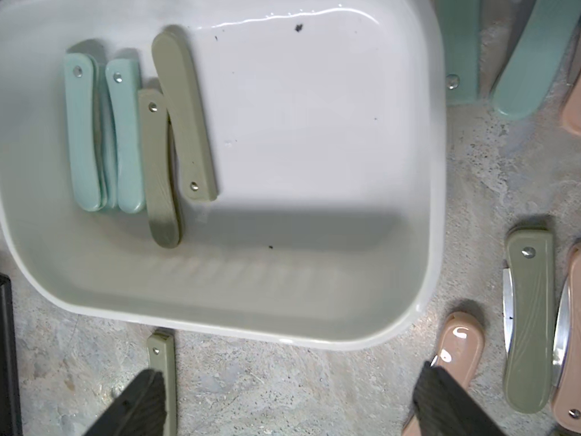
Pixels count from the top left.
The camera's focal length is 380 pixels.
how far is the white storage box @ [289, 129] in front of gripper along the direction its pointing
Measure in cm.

14.6 cm

